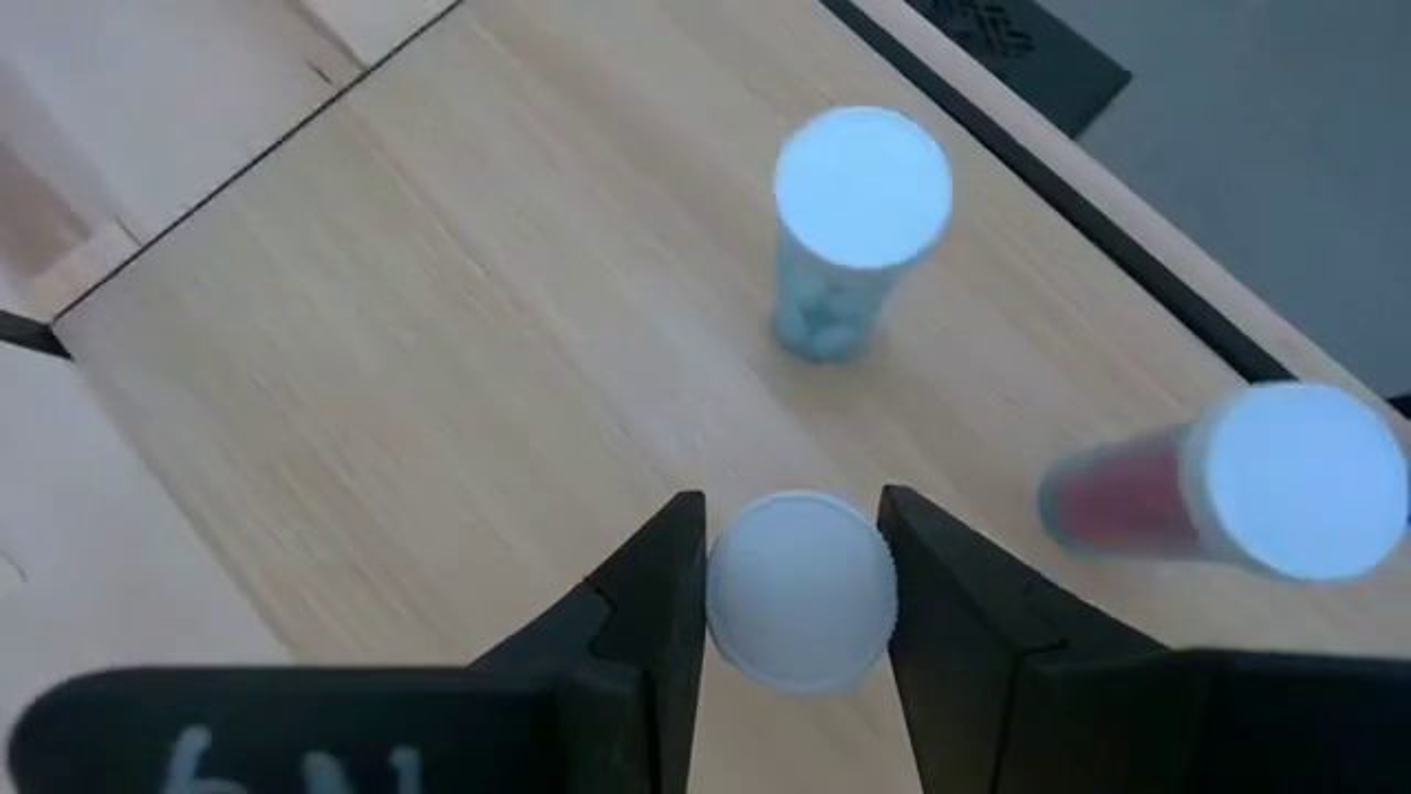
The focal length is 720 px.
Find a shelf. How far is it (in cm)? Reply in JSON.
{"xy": [442, 287], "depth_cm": 15.5}
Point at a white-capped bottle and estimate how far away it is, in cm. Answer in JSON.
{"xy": [803, 589], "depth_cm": 9.2}
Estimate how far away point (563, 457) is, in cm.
14.9
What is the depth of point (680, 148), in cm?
15.7
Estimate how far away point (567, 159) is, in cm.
15.8
